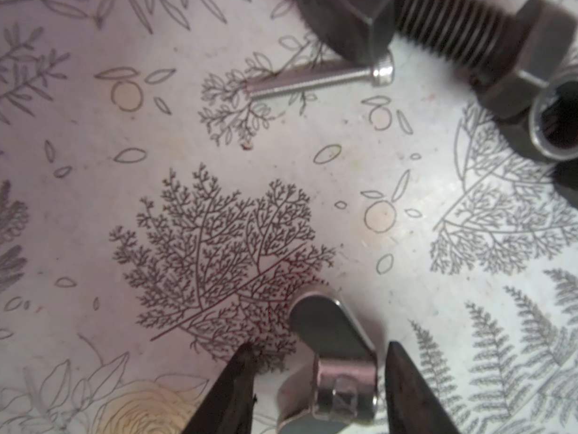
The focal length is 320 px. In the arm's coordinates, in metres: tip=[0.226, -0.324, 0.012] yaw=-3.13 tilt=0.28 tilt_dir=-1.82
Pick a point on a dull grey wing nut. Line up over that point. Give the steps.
Dull grey wing nut: pixel (337, 380)
Where the gripper would land: (325, 352)
Offset right in the picture ≈ 0.002 m
Offset up in the picture ≈ 0.000 m
Picture right, in the arm's axes = (cos(yaw), sin(yaw)) = (cos(-3.13), sin(-3.13)) = (-1.000, -0.012)
Picture up, in the arm's axes = (-sin(yaw), cos(yaw)) = (0.012, -1.000)
Move = offset right × picture right + offset up × picture up = 0.002 × (-1.000, -0.012) + 0.000 × (0.012, -1.000) = (-0.002, 0.000) m
Goal = tip + move = (0.226, -0.324) + (-0.002, 0.000) = (0.224, -0.324) m
Length of the move = √((-0.002)² + 0.000²) = 0.002 m
Already lined up (within 0.02 m)? 0.002 < 0.02, so yes
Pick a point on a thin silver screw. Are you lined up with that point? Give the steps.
Thin silver screw: pixel (323, 79)
Where the gripper would land: (325, 352)
Offset right in the picture ≈ -0.001 m
Offset up in the picture ≈ 0.074 m
Picture right, in the arm's axes = (cos(yaw), sin(yaw)) = (cos(-3.13), sin(-3.13)) = (-1.000, -0.012)
Picture up, in the arm's axes = (-sin(yaw), cos(yaw)) = (0.012, -1.000)
Move = offset right × picture right + offset up × picture up = -0.001 × (-1.000, -0.012) + 0.074 × (0.012, -1.000) = (0.002, -0.074) m
Goal = tip + move = (0.226, -0.324) + (0.002, -0.074) = (0.228, -0.398) m
Length of the move = √(0.002² + (-0.074)²) = 0.074 m
Lined up (within 0.02 m)? 0.074 ≥ 0.02, so no
